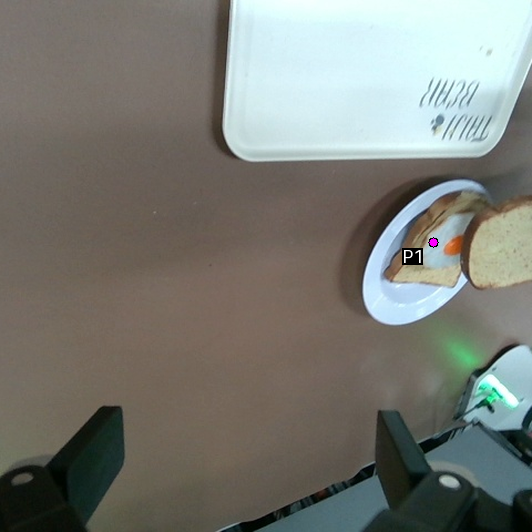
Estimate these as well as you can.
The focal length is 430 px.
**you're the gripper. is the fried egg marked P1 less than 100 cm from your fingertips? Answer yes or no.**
yes

